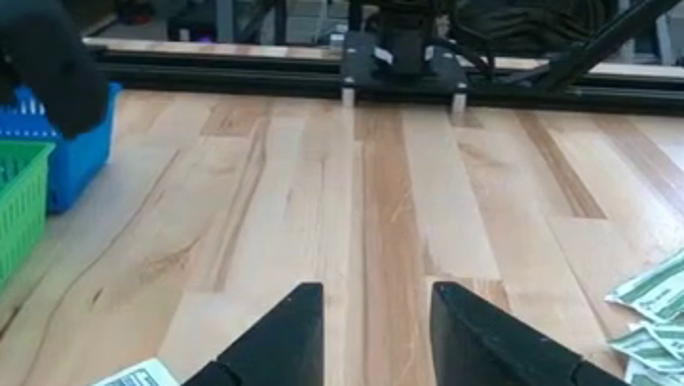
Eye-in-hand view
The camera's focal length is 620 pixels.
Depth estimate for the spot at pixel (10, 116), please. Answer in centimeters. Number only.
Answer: 45.4
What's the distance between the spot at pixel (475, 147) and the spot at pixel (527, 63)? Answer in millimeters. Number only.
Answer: 171
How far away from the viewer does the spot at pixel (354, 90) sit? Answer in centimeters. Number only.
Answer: 59.6
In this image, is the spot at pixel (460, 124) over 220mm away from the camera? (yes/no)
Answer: Yes
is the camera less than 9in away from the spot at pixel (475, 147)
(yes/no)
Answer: No
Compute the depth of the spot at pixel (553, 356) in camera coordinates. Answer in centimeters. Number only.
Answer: 7.6
